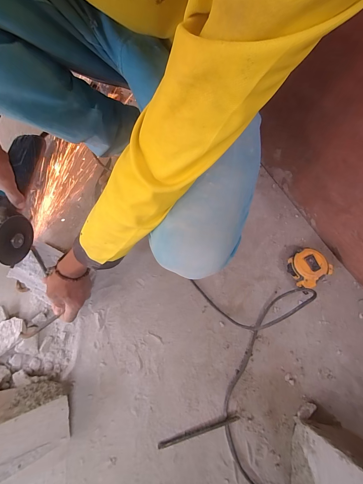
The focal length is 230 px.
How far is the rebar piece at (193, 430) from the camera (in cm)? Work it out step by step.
Edges: (157, 446), (239, 415)
Actual size ≈ 15.9 cm
Apparent size = sqrt((239 - 157)^2 + (446 - 415)^2) = 88 px
Depth = focal length * actual size / apparent size = 230 * 15.9 / 88 = 41.6 cm
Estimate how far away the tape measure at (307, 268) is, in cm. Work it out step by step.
Edges: (295, 285), (326, 259)
Actual size ≈ 8.9 cm
Apparent size = sqrt((326 - 295)^2 + (285 - 259)^2) = 40 px
Depth = focal length * actual size / apparent size = 230 * 8.9 / 40 = 51.2 cm
